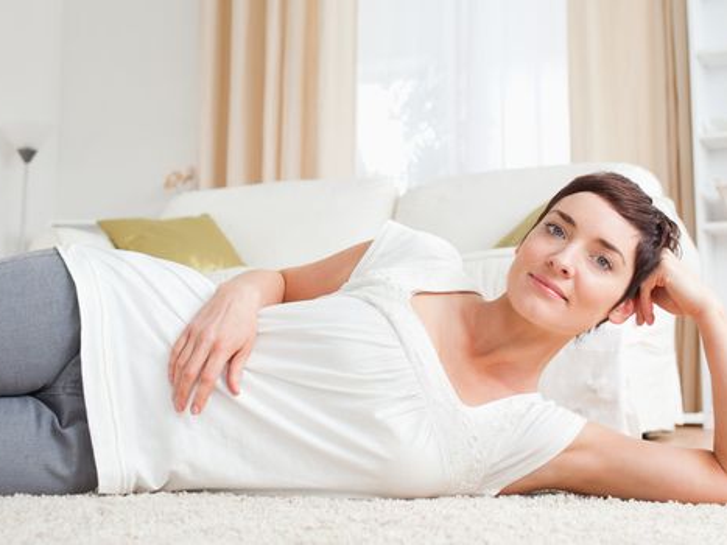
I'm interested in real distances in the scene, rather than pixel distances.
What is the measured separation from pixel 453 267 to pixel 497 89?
290 cm

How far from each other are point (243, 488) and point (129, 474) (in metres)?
0.15

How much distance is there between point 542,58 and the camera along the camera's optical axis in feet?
13.8

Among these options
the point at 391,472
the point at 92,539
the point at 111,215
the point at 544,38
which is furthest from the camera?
the point at 111,215

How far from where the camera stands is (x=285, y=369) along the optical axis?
1.33 metres

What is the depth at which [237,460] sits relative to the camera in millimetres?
1321

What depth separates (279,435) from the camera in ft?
4.31

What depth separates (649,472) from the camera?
131cm

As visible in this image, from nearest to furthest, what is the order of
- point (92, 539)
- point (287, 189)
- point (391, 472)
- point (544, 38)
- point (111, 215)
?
point (92, 539)
point (391, 472)
point (287, 189)
point (544, 38)
point (111, 215)

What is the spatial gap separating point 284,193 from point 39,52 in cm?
238

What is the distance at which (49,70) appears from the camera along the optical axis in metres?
5.27

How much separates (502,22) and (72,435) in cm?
342

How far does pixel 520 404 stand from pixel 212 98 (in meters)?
3.75

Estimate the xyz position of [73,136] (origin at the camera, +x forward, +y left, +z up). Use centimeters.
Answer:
(531, 157, 74)

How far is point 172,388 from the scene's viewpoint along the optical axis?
133cm

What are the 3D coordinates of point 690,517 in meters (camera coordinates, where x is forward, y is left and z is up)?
(1.19, -0.40, -0.30)

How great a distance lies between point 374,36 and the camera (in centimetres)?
459

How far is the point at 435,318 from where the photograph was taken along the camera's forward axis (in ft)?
4.65

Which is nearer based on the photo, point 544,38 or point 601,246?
point 601,246

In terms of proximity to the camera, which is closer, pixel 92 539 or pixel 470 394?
pixel 92 539

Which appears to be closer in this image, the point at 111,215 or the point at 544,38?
the point at 544,38

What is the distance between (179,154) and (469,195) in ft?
7.85

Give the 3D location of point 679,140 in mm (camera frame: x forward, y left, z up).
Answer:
(3907, -1268, 528)
